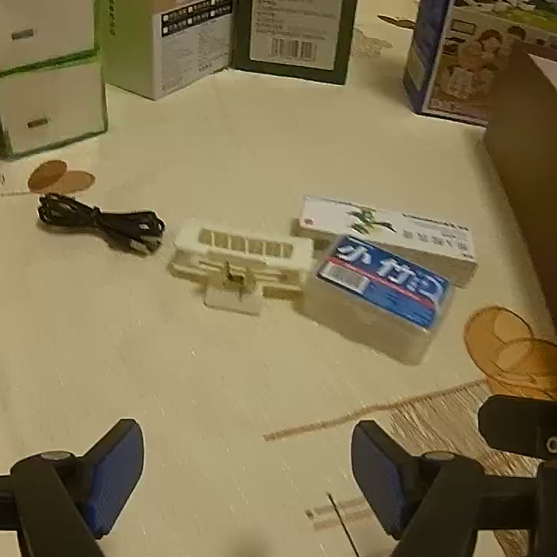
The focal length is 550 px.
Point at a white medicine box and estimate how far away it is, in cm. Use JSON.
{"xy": [388, 232], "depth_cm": 36.3}
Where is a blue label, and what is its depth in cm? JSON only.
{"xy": [379, 296], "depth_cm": 31.4}
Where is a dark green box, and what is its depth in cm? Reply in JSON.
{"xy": [300, 15], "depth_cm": 52.2}
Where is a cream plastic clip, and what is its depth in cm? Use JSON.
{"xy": [239, 265], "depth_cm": 33.1}
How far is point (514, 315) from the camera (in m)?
0.353
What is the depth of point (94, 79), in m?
0.433
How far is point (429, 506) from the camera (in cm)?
8.1
